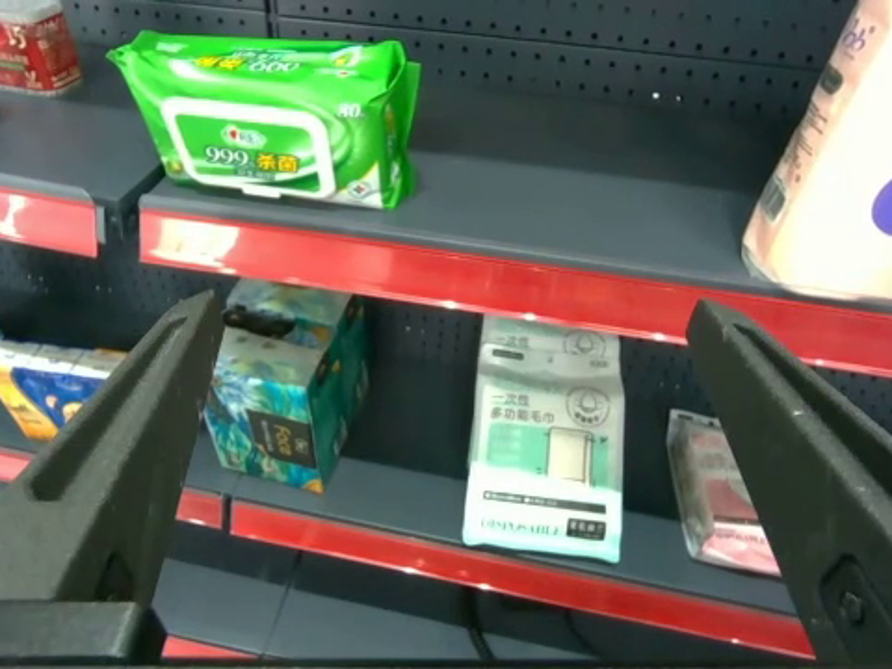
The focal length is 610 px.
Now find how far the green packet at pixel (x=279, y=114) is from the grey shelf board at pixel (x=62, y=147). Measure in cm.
21.0 cm
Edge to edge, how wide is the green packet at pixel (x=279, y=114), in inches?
4.0 in
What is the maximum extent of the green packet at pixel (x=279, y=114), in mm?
175 mm
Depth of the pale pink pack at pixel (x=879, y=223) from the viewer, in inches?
13.9 in
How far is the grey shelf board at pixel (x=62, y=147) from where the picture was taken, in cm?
46.9 cm
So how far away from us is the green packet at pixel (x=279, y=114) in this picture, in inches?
14.9 in
